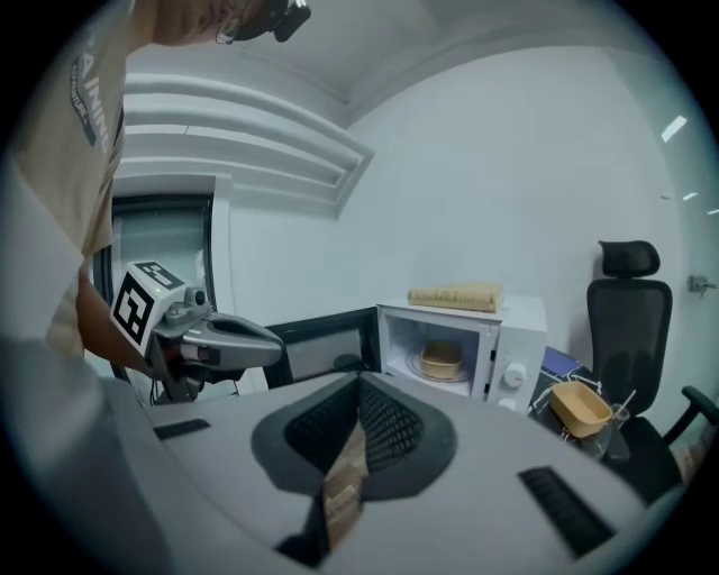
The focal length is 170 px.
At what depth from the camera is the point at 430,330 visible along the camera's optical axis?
66.5 centimetres

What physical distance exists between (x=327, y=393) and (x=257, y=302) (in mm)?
1229

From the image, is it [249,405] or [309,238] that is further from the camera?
[309,238]

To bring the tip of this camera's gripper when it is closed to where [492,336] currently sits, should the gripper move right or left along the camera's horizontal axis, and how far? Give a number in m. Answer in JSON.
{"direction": "right", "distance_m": 0.256}

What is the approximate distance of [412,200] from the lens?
3.156 feet

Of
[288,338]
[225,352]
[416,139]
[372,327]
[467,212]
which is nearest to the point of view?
[225,352]

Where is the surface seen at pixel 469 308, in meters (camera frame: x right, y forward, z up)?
(0.230, 0.323, -0.044)

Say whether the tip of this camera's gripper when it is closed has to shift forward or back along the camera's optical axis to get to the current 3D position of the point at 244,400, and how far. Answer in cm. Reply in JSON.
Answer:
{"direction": "back", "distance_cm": 4.4}

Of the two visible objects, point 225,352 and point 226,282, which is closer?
point 225,352

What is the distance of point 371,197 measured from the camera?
118.9 cm

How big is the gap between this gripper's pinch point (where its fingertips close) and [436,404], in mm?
59

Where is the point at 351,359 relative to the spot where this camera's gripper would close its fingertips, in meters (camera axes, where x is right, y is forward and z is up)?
(-0.022, 0.394, -0.171)

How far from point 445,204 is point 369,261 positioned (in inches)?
25.50

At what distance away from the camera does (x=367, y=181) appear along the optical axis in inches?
47.10

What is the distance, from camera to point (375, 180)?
1.143 meters

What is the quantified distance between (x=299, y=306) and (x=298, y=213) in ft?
2.454

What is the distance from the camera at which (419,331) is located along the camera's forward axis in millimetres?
669

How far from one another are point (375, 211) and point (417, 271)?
542 mm

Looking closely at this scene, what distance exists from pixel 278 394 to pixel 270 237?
4.259ft

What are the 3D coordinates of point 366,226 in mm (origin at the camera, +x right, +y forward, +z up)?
(49, 1248, 468)

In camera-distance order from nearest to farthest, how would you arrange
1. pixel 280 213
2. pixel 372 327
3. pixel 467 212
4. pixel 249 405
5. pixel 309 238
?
pixel 249 405 → pixel 372 327 → pixel 467 212 → pixel 280 213 → pixel 309 238

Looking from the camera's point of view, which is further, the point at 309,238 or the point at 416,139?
the point at 309,238

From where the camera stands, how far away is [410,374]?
46.0 centimetres

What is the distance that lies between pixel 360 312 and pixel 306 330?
0.525ft

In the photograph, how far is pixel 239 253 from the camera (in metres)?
0.995

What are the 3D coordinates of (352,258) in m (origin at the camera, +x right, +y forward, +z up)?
(-0.069, 1.396, 0.239)

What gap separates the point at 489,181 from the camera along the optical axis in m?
0.647
